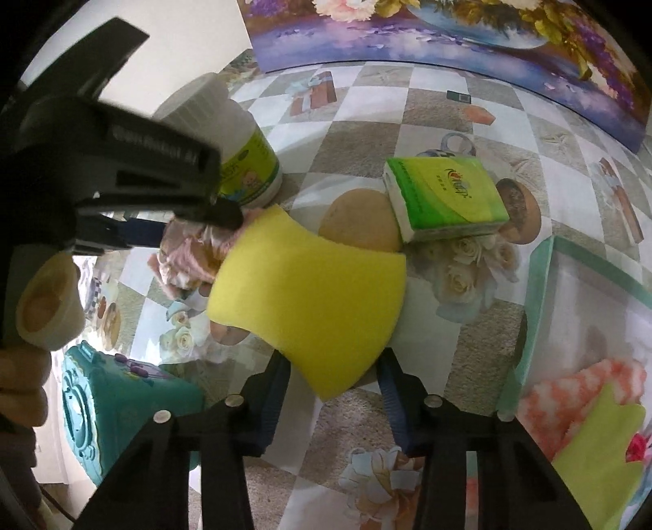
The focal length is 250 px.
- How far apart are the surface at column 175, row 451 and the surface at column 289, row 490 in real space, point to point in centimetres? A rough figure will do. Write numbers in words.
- ten centimetres
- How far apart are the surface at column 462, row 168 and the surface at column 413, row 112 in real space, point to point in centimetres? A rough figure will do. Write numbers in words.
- ten centimetres
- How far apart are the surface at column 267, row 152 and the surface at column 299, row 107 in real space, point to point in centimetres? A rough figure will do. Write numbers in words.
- twelve centimetres
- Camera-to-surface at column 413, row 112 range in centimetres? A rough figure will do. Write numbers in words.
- seventeen centimetres
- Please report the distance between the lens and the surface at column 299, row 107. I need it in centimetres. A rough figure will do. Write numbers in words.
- twenty-one centimetres
